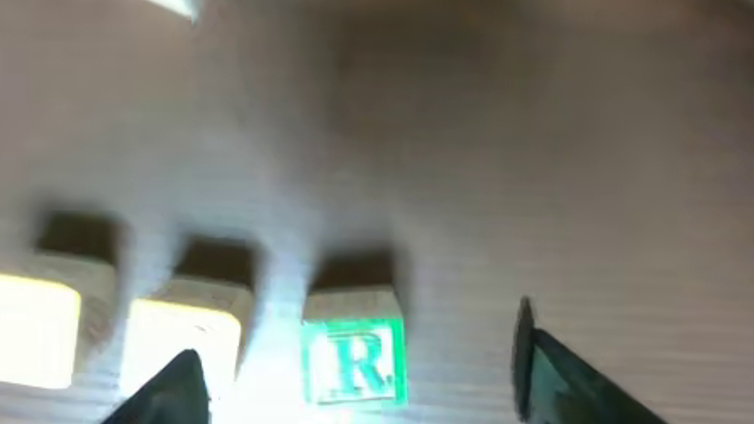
Which side of the green-lettered cube at (351, 319), left or right from the camera's view, can a gripper come in from sideways with no risk of bumping the yellow-faced cube at (17, 323)?
Answer:
right
Would moving the green-lettered cube at (351, 319) leftward in the camera view bring it horizontally closer to the yellow-faced cube at (17, 323)?
Answer:
yes
